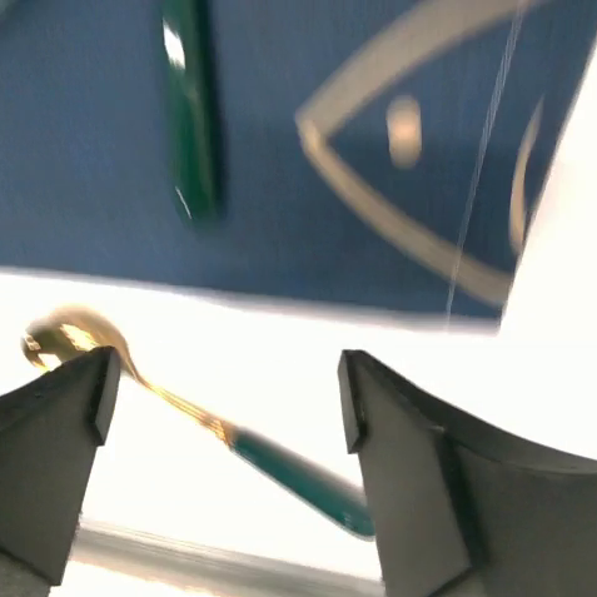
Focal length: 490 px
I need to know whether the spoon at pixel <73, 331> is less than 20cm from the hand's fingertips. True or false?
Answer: true
